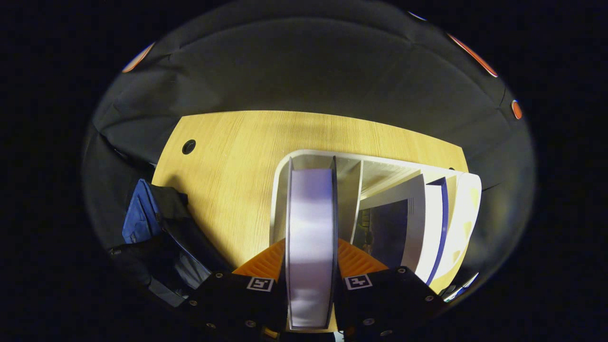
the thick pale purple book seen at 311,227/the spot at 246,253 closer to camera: the thick pale purple book seen at 311,227
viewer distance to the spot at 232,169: 13.5 inches
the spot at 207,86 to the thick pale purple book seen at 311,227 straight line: 15.6 inches
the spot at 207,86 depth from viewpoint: 9.9 inches
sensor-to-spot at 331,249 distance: 4.0 inches
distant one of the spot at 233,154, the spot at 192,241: the spot at 233,154
